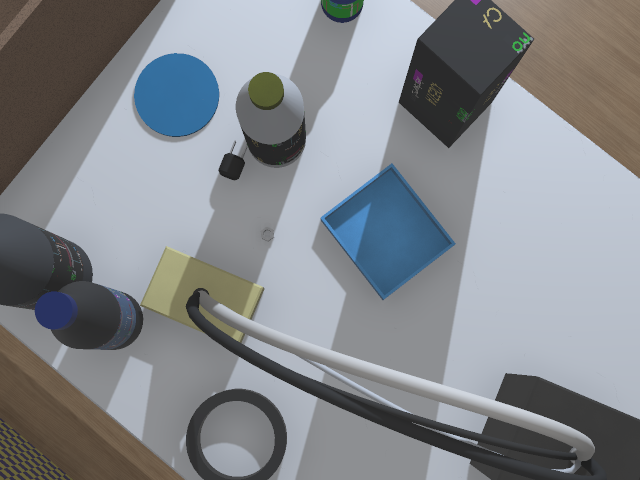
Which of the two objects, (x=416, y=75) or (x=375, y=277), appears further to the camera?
(x=375, y=277)

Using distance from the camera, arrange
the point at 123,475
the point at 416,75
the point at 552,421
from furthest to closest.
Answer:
the point at 123,475, the point at 416,75, the point at 552,421

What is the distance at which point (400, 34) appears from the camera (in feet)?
3.476

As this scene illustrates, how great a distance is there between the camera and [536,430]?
0.744 meters

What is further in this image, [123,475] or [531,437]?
[123,475]

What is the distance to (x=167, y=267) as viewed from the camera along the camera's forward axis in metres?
1.003

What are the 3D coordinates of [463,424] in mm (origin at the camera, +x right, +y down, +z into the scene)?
(144, 185, 1014)

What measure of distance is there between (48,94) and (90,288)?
217 mm

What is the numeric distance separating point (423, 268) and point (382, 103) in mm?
179

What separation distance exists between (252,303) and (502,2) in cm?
92.1

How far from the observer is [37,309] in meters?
0.797

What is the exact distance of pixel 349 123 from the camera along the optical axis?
1.049 m

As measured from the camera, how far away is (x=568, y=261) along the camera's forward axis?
1032 millimetres

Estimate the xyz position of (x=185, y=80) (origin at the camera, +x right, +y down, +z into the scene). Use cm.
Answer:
(-14.0, -16.6, 105.0)

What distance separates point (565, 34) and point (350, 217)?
2.716 feet

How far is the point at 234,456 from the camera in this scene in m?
1.011

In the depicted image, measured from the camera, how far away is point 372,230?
103.3cm
